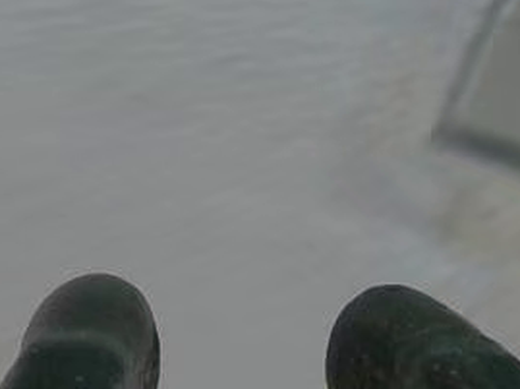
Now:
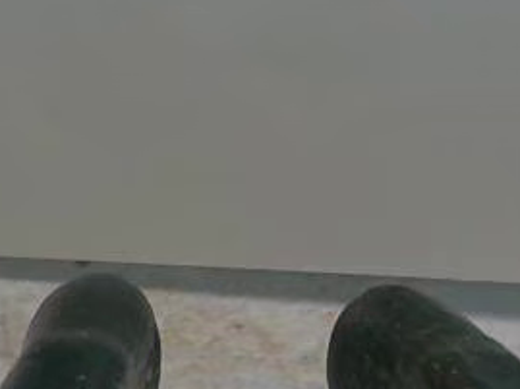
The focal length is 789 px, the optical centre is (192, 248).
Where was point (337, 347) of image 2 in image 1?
on the gripper
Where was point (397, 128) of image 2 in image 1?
out of view
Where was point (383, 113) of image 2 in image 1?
out of view
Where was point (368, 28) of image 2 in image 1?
out of view
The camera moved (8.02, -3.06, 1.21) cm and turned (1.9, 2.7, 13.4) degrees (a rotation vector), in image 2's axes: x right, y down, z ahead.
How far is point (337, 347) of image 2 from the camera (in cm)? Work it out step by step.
Match in image 1: it moves with the camera, so can't triangulate
Depth: about 10.3 cm
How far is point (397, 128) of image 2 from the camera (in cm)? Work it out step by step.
Match in image 1: out of view, so can't triangulate
Depth: about 13.6 cm
